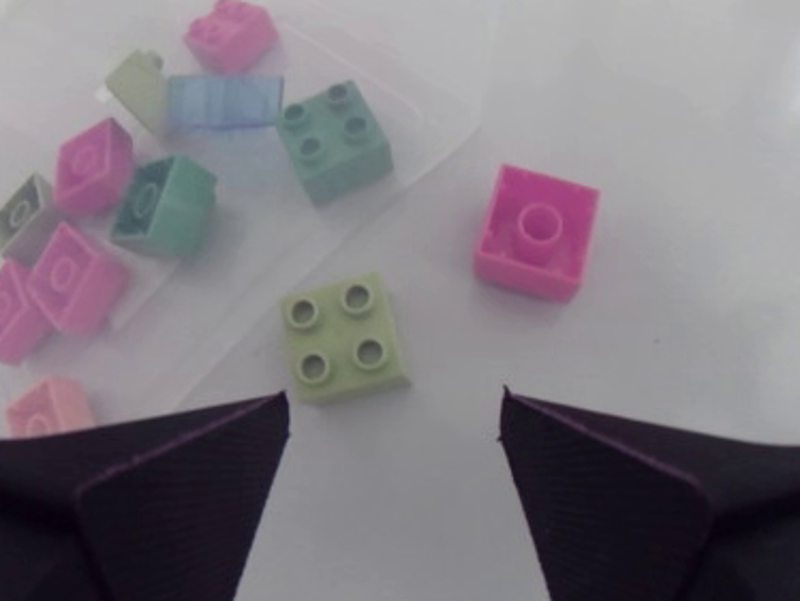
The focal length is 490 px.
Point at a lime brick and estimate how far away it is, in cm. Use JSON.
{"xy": [345, 336], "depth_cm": 13.4}
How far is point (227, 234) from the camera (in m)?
0.173
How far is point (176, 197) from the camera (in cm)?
15.4
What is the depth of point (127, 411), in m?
0.156
